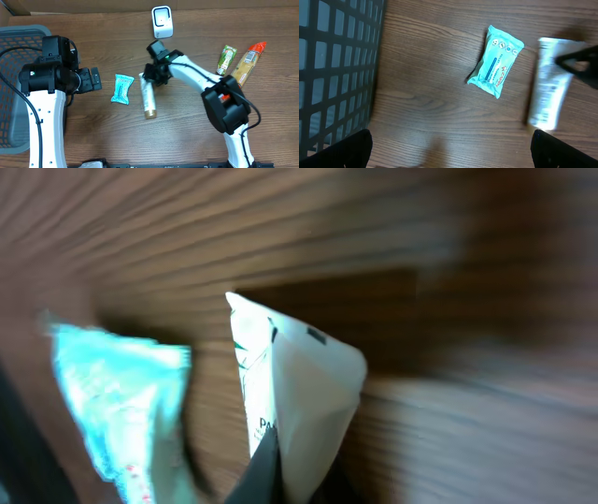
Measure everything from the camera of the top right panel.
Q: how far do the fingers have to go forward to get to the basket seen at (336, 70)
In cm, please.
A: 9.5cm or so.
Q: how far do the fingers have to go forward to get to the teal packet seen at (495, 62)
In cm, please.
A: 22.2cm or so.
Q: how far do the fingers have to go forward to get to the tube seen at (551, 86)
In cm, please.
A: 21.1cm or so.
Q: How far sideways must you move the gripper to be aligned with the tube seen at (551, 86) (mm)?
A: 215mm to the right to line up with the tube seen at (551, 86).
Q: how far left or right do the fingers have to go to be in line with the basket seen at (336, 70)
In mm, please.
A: Maybe 132mm to the left.
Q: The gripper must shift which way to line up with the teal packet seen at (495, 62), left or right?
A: The answer is right.
